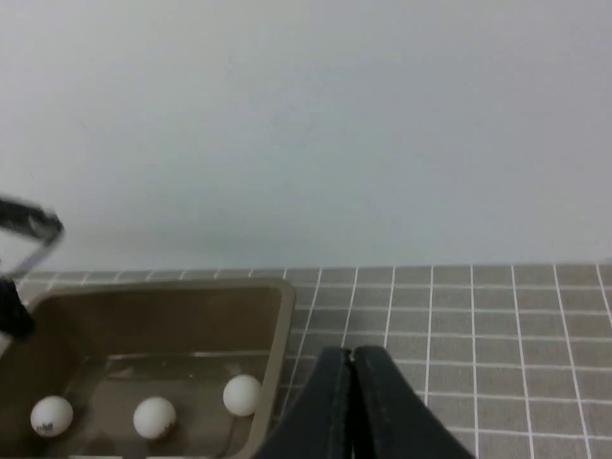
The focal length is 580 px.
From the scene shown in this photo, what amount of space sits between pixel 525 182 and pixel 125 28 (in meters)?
0.45

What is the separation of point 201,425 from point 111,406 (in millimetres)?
117

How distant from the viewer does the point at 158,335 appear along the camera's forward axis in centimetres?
67.7

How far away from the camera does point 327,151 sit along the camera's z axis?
2.112ft

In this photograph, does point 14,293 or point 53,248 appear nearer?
point 14,293

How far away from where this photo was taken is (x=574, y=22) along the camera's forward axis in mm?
519

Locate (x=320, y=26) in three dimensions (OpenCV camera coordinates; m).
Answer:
(0.014, -0.192, 0.552)

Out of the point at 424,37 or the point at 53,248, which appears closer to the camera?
the point at 424,37

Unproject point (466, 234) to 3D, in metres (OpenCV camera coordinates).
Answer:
(0.196, 0.006, 0.695)

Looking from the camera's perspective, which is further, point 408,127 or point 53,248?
point 53,248

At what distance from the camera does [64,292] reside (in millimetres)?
659

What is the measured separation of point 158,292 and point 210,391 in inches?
4.89

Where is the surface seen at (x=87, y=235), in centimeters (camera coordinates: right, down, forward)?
(-29.1, 0.8, 78.9)

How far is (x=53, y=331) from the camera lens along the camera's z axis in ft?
2.18

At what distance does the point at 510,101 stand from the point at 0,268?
72.6 centimetres

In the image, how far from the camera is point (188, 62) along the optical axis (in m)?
0.60

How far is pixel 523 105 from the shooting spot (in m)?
0.57

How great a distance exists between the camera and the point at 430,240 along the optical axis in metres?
0.71

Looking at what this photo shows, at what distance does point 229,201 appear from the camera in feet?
2.34

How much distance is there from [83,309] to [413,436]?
0.64 m

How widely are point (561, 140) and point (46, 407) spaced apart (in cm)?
60.0
